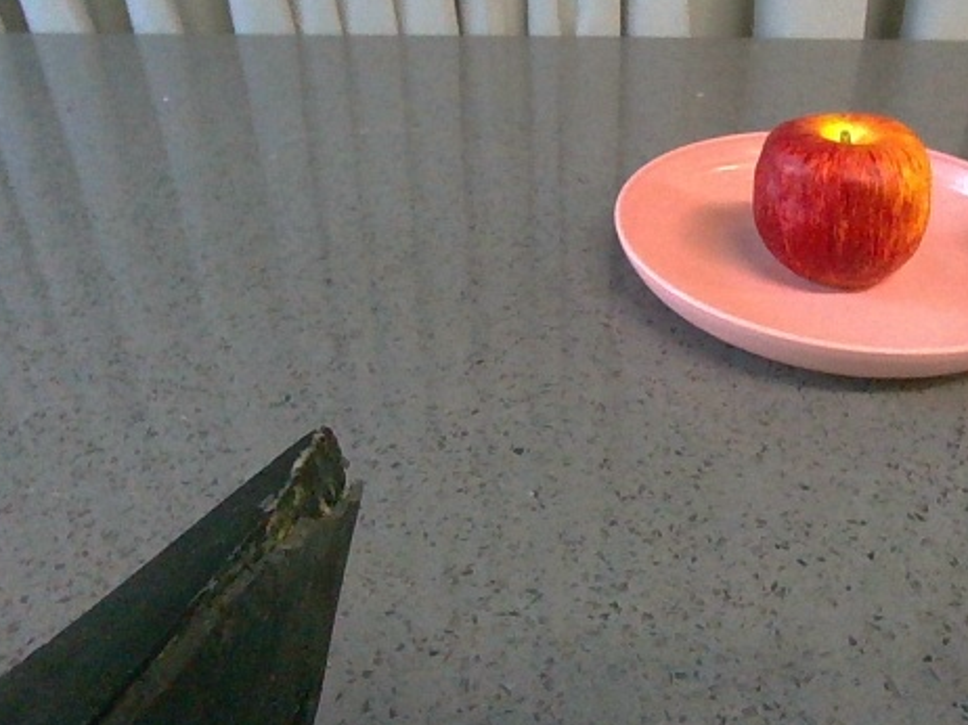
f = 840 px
**Question:** How far forward is the apple at pixel (845, 198), measured from the fingertips along where the gripper points, in cm? Tell me briefly.
**Answer:** Approx. 20.5 cm.

**Question:** Looking down from my wrist, is the apple at pixel (845, 198) off to my left? True or false?
**Answer:** false

**Question:** How far forward of the tool tip is the plate at pixel (709, 262), along the tool axis, in cm? Tell me briefly.
**Answer:** Close to 24.1 cm.

**Question:** am I lined up on the plate at pixel (709, 262) to within 5 cm
True or false?
**Answer:** false

